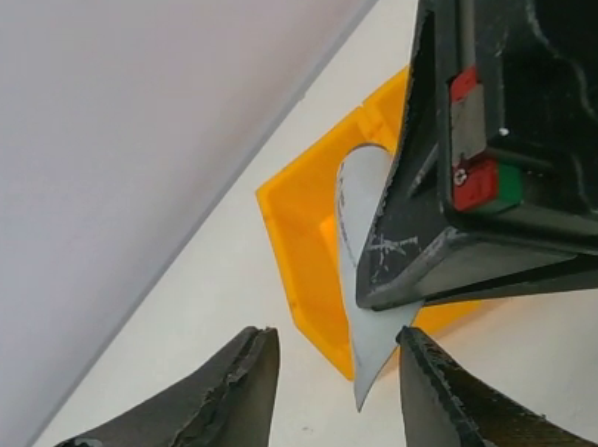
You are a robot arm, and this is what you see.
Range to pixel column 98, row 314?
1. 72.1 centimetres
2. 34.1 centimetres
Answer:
1
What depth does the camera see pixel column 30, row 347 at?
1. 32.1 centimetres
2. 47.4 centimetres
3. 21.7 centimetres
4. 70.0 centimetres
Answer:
4
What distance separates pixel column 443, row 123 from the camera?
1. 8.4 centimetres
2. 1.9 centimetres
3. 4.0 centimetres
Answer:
1
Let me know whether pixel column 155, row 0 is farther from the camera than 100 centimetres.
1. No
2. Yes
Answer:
1
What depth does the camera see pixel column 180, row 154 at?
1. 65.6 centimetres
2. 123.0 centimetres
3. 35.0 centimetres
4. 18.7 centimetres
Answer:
1
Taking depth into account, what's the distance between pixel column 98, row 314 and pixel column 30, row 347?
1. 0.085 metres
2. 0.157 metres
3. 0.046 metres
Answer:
1
